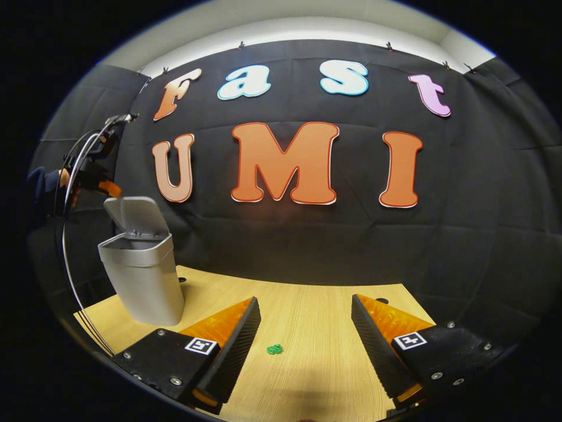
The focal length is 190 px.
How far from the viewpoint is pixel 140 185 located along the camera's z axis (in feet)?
2.344

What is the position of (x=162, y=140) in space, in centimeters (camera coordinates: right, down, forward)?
(-53.4, -35.3, 65.3)

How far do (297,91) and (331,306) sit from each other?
835mm

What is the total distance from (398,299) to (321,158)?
609 mm

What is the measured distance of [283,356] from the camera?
1.013 ft

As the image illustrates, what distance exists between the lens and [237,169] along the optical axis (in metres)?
0.608

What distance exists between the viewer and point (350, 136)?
515 millimetres

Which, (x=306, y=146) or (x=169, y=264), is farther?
(x=306, y=146)

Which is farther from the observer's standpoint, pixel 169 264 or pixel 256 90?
pixel 256 90

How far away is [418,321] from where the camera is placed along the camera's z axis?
7.2 cm

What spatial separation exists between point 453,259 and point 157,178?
4.319 feet

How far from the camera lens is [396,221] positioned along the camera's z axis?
0.536 metres

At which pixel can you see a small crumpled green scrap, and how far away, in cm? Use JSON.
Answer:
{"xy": [274, 349], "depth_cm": 32.8}

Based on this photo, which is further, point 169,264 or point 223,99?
point 223,99

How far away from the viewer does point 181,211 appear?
690 millimetres

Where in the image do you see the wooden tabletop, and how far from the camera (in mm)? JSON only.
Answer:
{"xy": [309, 351], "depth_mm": 321}

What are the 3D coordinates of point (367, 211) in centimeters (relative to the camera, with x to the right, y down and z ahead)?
(27.6, 0.0, 55.1)

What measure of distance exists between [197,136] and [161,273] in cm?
55.4

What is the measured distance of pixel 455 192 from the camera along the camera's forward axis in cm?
45.7
